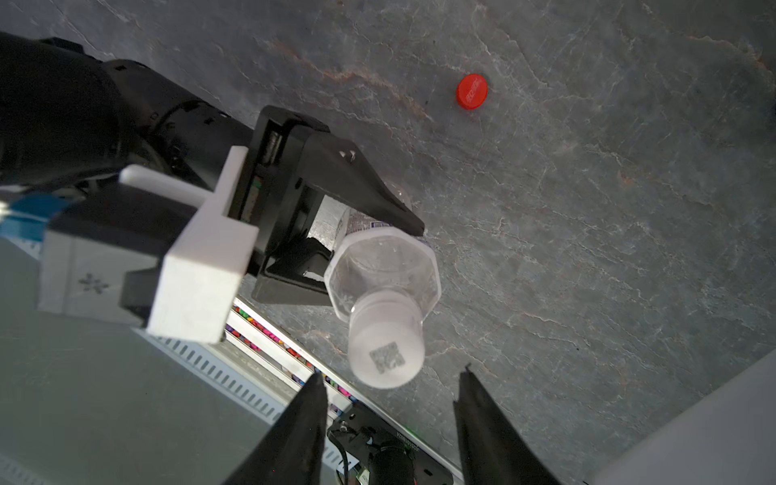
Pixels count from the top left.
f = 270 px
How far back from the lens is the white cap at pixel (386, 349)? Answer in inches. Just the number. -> 4.0
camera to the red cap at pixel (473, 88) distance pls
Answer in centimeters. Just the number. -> 26.5
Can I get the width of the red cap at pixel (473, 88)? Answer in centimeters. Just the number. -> 3.0
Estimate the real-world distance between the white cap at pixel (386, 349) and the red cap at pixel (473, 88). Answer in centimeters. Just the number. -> 25.1
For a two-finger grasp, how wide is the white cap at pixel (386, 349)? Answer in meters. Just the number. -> 0.028
